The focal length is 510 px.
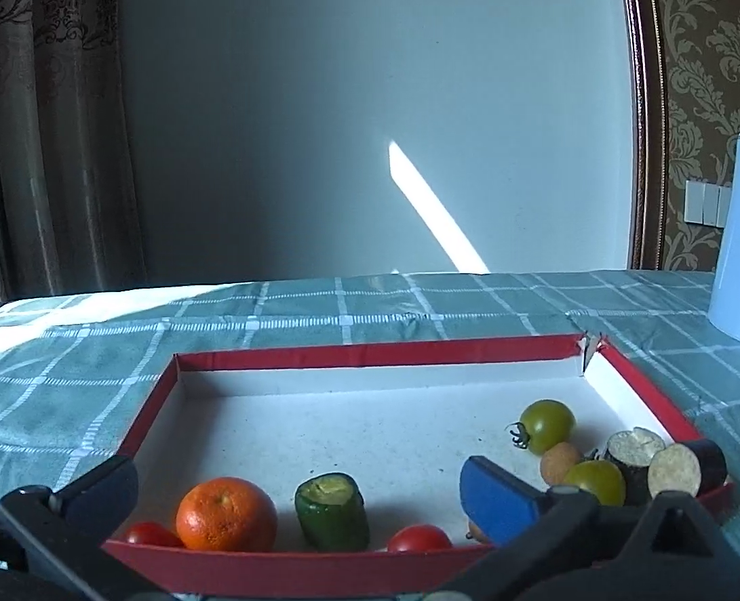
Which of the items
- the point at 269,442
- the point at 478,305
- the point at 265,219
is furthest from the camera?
the point at 265,219

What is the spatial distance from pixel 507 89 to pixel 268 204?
2.028 feet

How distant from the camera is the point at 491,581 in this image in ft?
0.211

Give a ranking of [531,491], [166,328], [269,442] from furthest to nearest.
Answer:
1. [166,328]
2. [269,442]
3. [531,491]

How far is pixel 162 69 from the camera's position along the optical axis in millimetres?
1113

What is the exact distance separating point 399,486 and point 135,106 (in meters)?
1.242

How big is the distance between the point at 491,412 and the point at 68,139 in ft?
3.658

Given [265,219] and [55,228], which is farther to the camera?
[265,219]

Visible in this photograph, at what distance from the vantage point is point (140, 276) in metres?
1.263

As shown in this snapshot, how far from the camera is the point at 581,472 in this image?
0.222m

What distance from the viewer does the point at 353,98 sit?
3.561 feet

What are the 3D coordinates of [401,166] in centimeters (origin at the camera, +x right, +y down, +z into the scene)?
(7.6, -30.2, 111.6)

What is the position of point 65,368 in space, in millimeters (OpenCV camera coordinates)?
(-267, 58, 385)

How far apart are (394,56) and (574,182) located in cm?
48.3

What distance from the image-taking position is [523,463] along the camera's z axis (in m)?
0.275

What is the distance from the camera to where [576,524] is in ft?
0.265

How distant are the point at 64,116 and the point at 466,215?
95.7 cm

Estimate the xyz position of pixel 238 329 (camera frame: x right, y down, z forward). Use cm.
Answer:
(-12.6, 2.7, 47.2)

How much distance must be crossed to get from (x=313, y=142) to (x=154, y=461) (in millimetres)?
979

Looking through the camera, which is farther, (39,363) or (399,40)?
(399,40)

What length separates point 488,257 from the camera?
1.140 metres

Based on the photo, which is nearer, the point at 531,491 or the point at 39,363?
the point at 531,491

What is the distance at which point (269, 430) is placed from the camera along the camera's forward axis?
0.305 m
